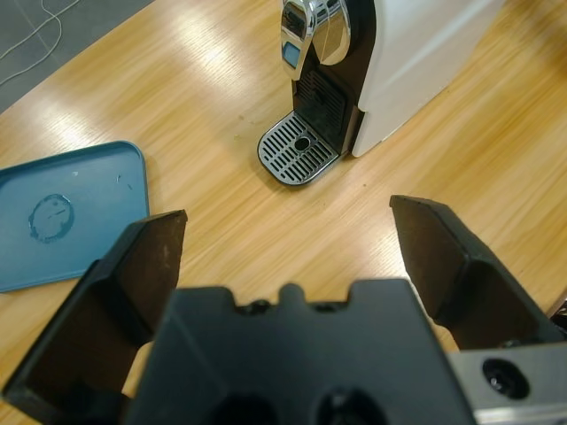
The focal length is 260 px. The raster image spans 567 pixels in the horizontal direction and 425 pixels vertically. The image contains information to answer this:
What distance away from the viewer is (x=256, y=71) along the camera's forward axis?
0.37 metres

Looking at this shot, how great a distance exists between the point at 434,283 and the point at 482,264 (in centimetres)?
1.9

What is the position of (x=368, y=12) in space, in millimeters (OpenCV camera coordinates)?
(47, -130, 155)

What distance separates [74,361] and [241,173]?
29.9 centimetres

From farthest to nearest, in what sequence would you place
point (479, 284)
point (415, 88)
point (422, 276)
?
point (415, 88) → point (422, 276) → point (479, 284)

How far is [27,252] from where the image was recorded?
331mm

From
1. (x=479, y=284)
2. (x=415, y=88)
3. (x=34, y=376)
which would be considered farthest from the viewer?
(x=415, y=88)

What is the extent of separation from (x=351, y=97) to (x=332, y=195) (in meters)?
0.13

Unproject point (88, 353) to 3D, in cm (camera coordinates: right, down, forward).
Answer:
(-5.1, 3.1, 6.6)

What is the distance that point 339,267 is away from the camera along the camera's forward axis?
0.31 meters

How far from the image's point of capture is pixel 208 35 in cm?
39.0

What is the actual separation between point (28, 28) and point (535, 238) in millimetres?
2465

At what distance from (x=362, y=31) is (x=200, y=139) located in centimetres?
25.1

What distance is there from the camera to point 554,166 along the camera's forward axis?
0.32m

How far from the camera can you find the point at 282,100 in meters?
0.36

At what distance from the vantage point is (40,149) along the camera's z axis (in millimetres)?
364

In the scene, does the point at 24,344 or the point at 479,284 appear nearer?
the point at 479,284

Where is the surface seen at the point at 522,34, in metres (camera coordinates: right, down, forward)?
(0.337, -0.283, 0.362)

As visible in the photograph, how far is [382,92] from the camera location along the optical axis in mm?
216

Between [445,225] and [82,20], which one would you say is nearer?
[445,225]

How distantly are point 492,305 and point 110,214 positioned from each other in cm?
39.2

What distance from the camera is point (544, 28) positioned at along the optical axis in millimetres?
363

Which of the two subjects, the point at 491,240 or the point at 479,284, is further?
the point at 491,240
